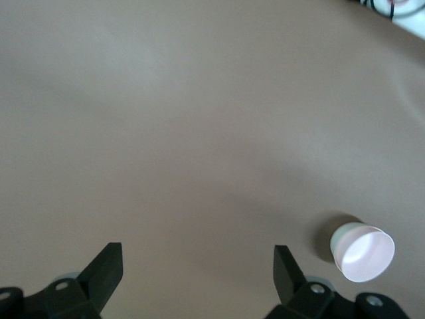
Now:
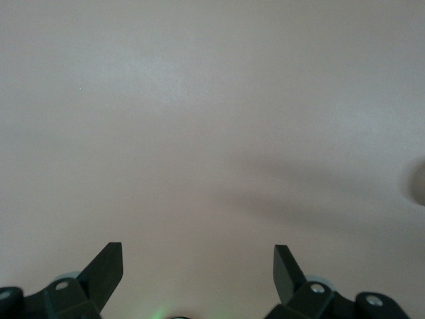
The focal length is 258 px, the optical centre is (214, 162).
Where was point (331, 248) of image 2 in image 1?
[222, 287]
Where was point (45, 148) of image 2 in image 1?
out of view
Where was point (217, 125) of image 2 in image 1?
[117, 129]
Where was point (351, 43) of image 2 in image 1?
[284, 71]
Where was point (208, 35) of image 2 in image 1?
[124, 21]
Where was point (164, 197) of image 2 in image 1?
[42, 197]
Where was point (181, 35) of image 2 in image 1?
[91, 12]
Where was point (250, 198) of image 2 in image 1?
[142, 218]
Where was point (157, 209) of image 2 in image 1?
[33, 209]
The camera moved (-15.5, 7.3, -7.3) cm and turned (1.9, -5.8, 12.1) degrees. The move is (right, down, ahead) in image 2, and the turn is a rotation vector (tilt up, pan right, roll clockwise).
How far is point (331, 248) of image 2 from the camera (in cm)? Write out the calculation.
Same point in image 1: (222, 287)
Lens distortion: small
With the camera's turn undone = (222, 287) rotated by (-1.9, 5.8, -12.1) degrees = (276, 292)
Parallax in x = 276 - 331 = -55 px
Pixels from centre = 276 - 214 = 62 px
Depth = (focal length · move right - pixels from centre · move ahead) / parallax = (258 · (-15.5) - 62 · (-7.3)) / (-55) = (-3999 - (-452.6)) / (-55) = -3546.4 / (-55) = 64.5 cm
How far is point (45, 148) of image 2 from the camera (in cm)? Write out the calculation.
Same point in image 1: out of view, so can't triangulate
Depth by eye ≈ 63.4 cm
